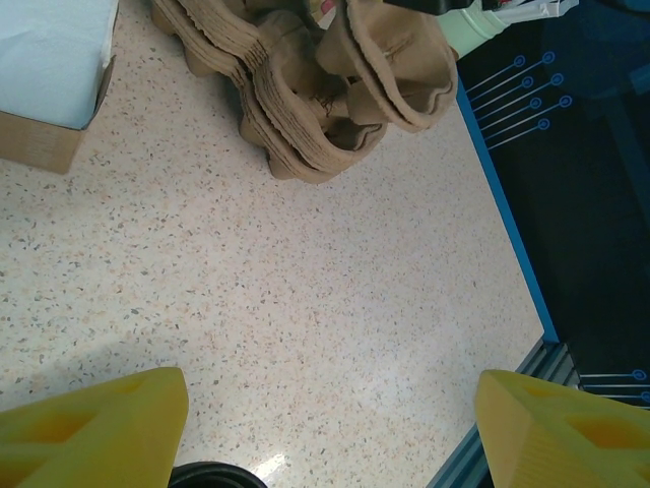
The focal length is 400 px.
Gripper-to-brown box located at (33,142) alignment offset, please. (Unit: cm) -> Move 16.3 cm to the left and 2.5 cm up.
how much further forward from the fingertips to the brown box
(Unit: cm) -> 14.4 cm.
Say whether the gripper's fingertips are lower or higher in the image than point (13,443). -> In the image, the gripper's fingertips appear higher than point (13,443).
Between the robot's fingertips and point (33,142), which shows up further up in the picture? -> In the picture, point (33,142) appears further up.
